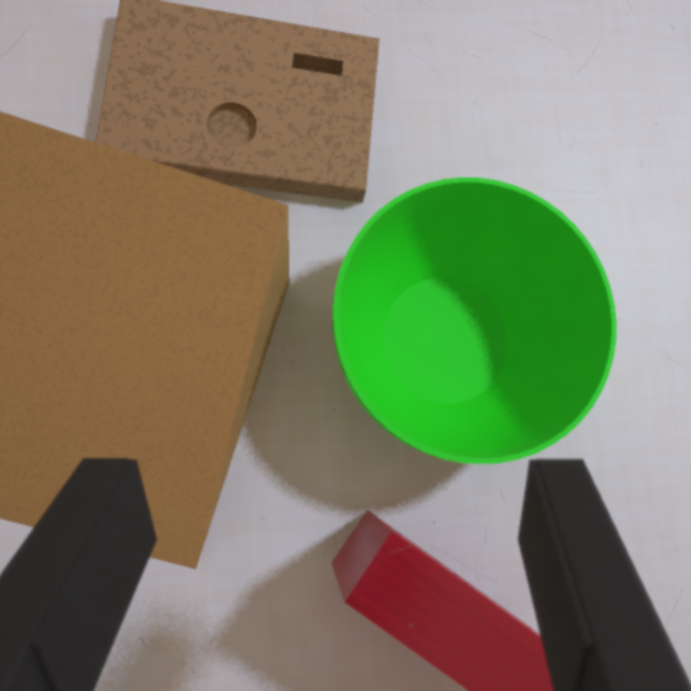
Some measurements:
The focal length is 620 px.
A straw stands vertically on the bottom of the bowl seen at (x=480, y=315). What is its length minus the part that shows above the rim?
Approximately 5 centimeters
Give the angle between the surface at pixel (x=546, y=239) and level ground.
Approximately 80°
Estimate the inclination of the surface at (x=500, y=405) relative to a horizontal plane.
Approximately 48°
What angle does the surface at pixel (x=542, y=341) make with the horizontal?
Approximately 52°
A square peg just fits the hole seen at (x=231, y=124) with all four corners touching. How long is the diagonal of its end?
Approximately 2 centimeters
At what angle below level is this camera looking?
Approximately 80°
